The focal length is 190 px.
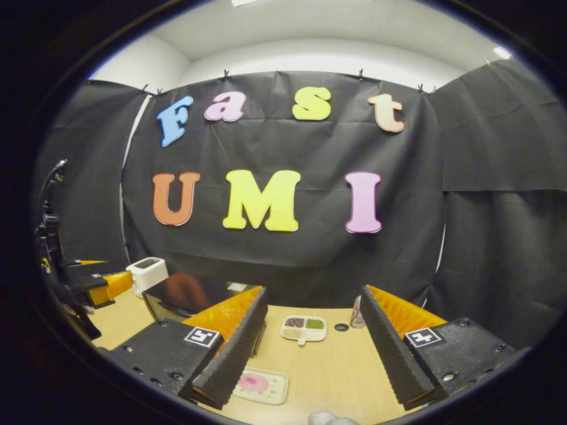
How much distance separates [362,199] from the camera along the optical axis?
736 millimetres

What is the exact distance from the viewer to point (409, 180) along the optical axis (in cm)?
71.0

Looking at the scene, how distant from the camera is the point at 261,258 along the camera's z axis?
806 millimetres

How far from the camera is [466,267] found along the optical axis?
0.45m

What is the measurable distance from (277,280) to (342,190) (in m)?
0.53

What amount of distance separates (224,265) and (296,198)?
482 mm

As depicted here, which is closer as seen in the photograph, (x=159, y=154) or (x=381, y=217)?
(x=381, y=217)

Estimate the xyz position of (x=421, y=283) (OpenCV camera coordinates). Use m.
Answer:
(0.654, 0.397, 0.674)

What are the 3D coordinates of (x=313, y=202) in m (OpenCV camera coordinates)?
(0.126, -0.046, 0.782)

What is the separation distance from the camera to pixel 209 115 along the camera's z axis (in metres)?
0.85

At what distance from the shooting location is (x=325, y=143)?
0.79 meters

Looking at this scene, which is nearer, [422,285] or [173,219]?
[422,285]

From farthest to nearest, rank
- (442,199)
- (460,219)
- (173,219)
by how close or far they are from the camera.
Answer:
(173,219), (442,199), (460,219)

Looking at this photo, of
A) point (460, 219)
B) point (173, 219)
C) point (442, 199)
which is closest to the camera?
point (460, 219)

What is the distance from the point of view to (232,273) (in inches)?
32.41

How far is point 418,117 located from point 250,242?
1.12 m

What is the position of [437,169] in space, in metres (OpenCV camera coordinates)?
(0.729, -0.250, 0.667)

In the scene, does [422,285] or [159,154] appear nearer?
[422,285]

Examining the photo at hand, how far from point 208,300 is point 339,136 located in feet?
2.92

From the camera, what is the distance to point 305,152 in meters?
0.81

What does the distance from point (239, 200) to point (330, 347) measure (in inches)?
29.40

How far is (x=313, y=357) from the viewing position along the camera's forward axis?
40.2 cm

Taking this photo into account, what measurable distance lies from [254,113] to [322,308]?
3.725 ft
